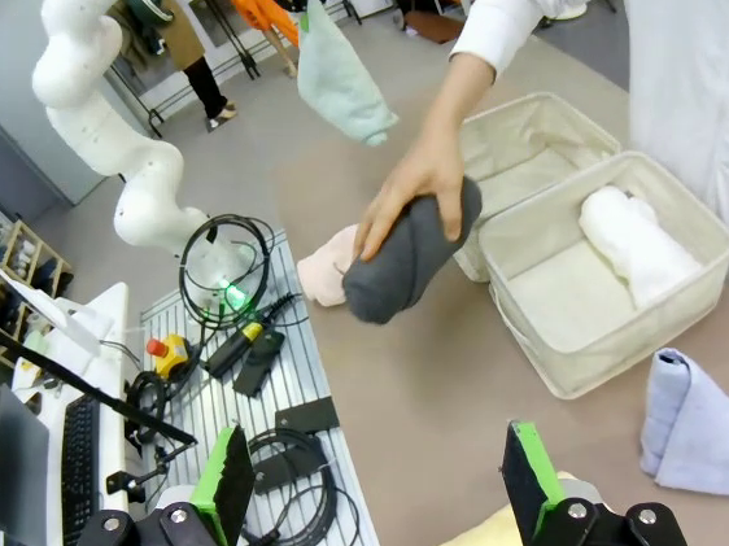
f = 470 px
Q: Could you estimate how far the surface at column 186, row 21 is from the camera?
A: 9.1 feet
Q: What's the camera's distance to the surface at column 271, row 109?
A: 10.8 feet
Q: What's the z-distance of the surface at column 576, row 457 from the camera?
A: 1.7 feet
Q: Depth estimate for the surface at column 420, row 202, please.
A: 1.6 feet
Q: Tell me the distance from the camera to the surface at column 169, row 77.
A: 12.1 feet
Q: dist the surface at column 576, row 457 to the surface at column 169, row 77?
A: 13.9 feet
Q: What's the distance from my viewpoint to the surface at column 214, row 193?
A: 9.4 feet
